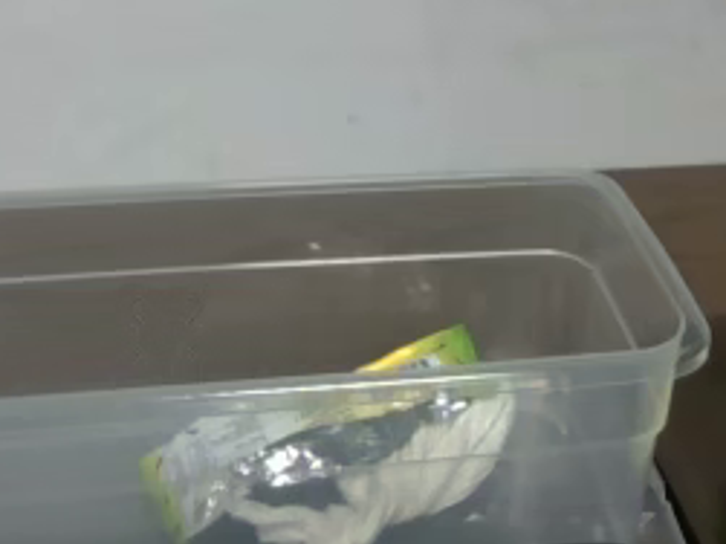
Prompt: For this image, determine the depth of the point at x=287, y=47.
Response: Around 57.0 cm

Prompt: Tell me the distance from the viewpoint to the point at x=273, y=345.
Response: Around 37.6 cm

Prompt: I need to know: is the point at x=487, y=134 nearer the camera than the point at x=351, y=394 is?
Response: No

Prompt: delta depth the point at x=374, y=24 vs the point at x=548, y=490?
Response: Around 29.8 cm

